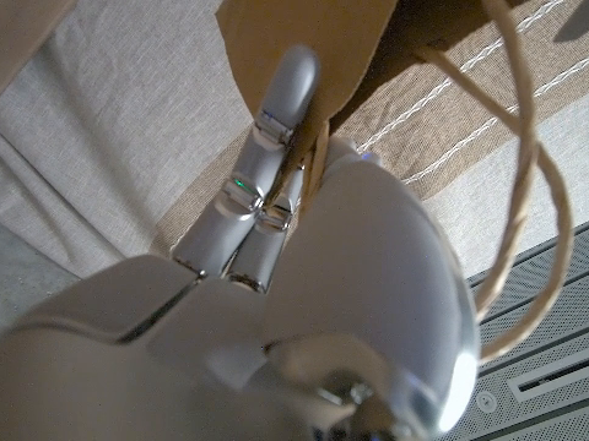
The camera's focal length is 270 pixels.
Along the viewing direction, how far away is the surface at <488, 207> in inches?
The camera is 21.2 in from the surface at <488, 207>.
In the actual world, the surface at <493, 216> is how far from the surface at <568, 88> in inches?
About 9.5 in, straight-line.
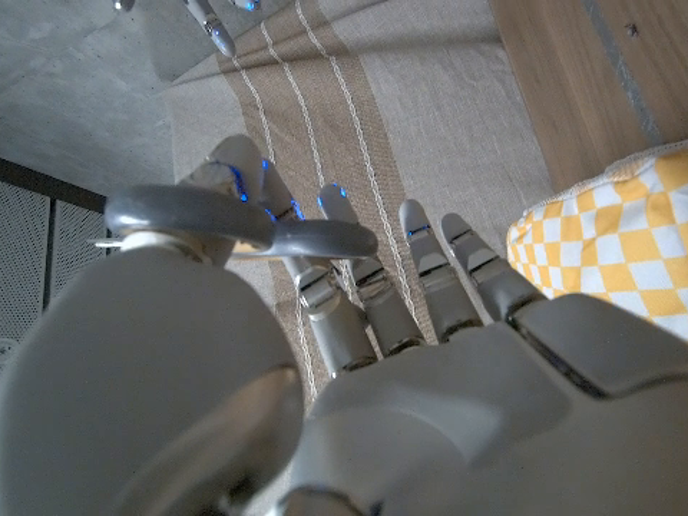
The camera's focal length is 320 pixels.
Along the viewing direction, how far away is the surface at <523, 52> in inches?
The camera is 19.9 in from the surface at <523, 52>.
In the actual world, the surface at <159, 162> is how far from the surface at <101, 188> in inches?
About 11.5 in, straight-line.
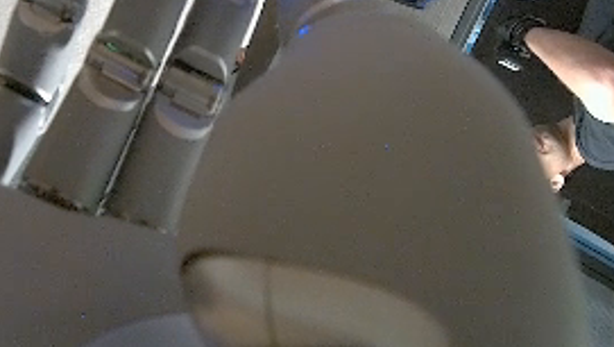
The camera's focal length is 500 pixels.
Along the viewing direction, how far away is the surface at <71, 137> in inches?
The camera is 3.7 in from the surface at <71, 137>.
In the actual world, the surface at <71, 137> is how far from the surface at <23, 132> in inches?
About 0.4 in, straight-line.
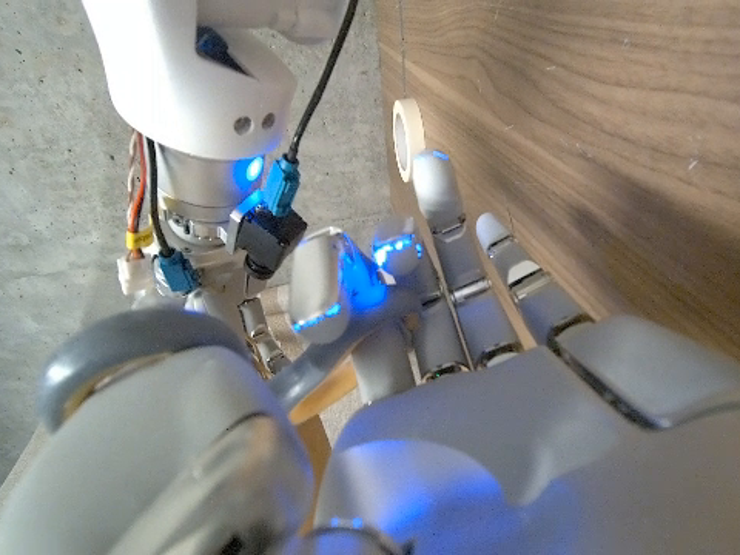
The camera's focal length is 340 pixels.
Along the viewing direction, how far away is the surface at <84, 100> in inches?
The camera is 28.0 in from the surface at <84, 100>.
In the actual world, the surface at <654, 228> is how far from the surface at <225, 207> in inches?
About 8.4 in, straight-line.
